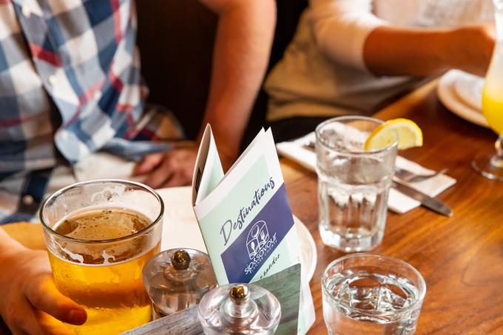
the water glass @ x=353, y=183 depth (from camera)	99.1 centimetres
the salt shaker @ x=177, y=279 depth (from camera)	74.9 centimetres
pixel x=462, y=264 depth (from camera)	95.5 centimetres
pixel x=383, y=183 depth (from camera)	98.6 centimetres
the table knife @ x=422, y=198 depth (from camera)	105.4 centimetres
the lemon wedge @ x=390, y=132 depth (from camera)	97.0 centimetres
